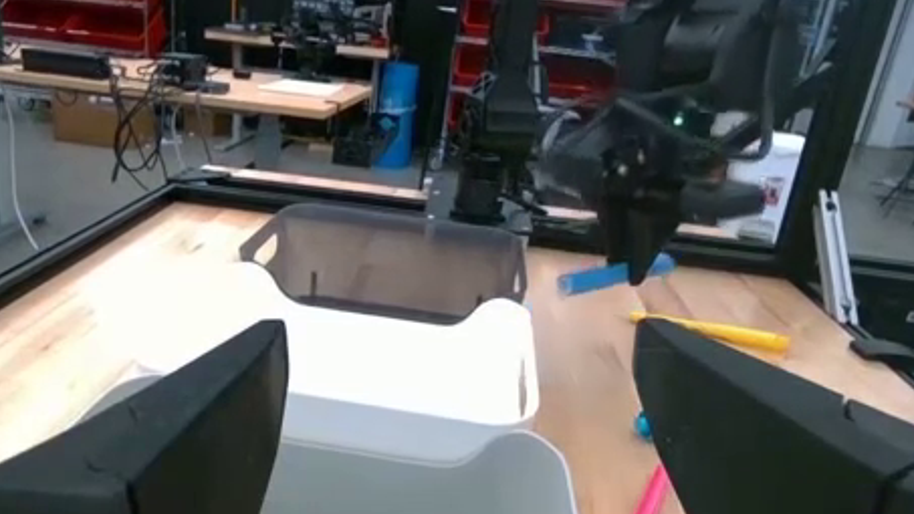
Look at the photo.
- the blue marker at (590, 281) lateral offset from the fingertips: Right 0.132 m.
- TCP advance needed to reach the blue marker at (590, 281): 0.381 m.
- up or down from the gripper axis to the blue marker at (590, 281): Down.
